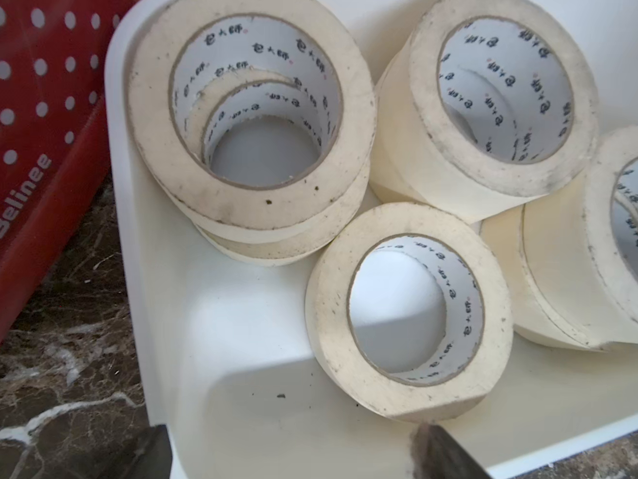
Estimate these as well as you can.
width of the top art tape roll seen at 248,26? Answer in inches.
4.5in.
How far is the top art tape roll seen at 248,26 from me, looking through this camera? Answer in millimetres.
162mm.
